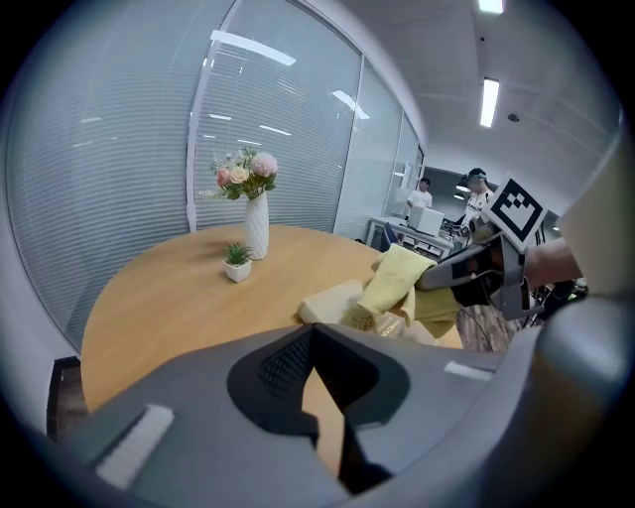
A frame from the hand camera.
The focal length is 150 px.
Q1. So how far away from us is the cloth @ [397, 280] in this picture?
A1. 7.2 in.

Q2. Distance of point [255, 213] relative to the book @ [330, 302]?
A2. 11.6 in.

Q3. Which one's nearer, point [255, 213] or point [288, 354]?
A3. Point [288, 354].

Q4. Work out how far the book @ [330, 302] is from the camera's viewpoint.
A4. 10.2 in.

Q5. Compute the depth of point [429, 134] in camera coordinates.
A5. 102.7 in.

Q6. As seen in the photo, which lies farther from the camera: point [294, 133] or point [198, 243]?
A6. Point [294, 133].

